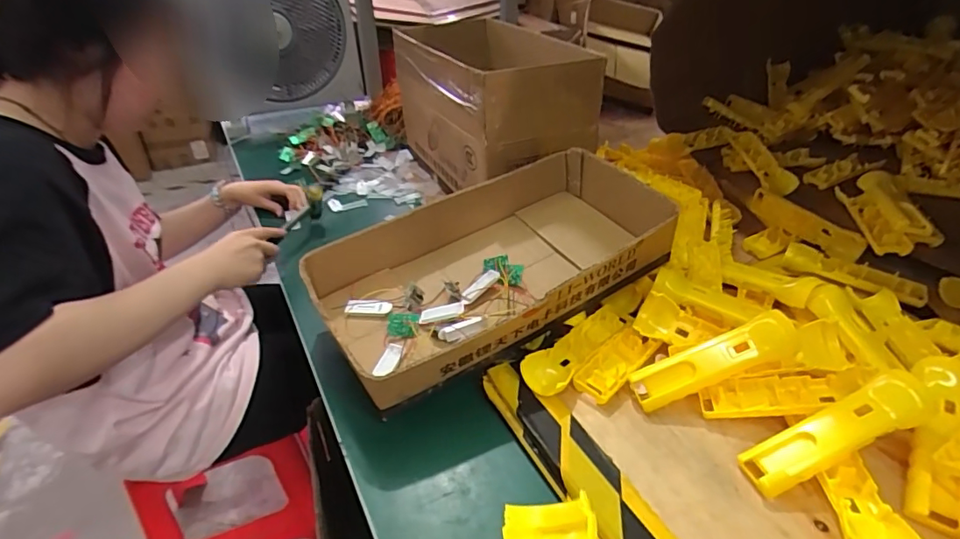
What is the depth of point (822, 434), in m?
0.441
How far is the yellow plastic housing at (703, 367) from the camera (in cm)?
51.5
